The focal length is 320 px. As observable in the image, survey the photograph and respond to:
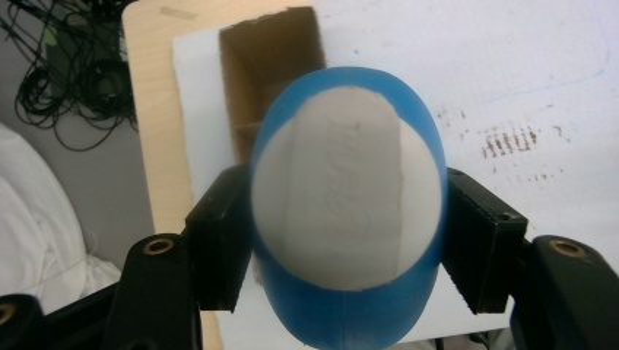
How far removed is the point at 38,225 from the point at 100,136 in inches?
15.78

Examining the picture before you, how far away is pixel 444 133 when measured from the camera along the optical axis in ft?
1.425

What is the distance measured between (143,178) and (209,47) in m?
0.901

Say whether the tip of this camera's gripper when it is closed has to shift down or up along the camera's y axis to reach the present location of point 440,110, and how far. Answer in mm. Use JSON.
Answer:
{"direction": "up", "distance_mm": 98}

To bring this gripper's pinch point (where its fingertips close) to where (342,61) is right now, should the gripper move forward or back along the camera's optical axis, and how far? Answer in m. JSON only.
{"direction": "forward", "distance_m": 0.346}

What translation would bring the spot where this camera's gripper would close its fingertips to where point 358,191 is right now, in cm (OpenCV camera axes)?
(0.1, -0.4, -4.7)

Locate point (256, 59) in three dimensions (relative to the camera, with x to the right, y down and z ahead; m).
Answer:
(-0.065, -0.140, 0.380)

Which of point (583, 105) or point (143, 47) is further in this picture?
point (143, 47)

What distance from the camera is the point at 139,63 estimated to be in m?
0.521

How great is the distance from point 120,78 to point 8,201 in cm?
63.7

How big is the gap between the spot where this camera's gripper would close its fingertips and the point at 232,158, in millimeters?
383

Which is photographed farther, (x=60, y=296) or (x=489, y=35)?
(x=60, y=296)

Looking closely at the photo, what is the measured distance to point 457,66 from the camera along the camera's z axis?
0.438m

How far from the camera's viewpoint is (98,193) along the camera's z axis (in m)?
1.246

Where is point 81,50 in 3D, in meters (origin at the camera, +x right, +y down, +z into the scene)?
(-0.873, -0.478, 1.198)

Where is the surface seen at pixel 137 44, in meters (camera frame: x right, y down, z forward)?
(-0.285, -0.218, 0.522)

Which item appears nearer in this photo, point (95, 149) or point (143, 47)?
point (143, 47)

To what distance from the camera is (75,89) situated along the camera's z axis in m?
1.214

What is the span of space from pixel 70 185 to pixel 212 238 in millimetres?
1518

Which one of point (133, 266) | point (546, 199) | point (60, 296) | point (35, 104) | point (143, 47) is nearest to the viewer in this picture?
point (133, 266)

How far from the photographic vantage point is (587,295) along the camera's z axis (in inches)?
2.22

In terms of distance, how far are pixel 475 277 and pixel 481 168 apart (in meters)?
0.396

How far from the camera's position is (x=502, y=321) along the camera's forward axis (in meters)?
0.412

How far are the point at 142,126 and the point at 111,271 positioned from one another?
0.946 meters

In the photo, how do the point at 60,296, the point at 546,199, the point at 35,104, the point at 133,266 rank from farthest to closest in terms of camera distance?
the point at 35,104
the point at 60,296
the point at 546,199
the point at 133,266

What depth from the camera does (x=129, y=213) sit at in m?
1.224

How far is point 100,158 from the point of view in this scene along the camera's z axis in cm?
125.1
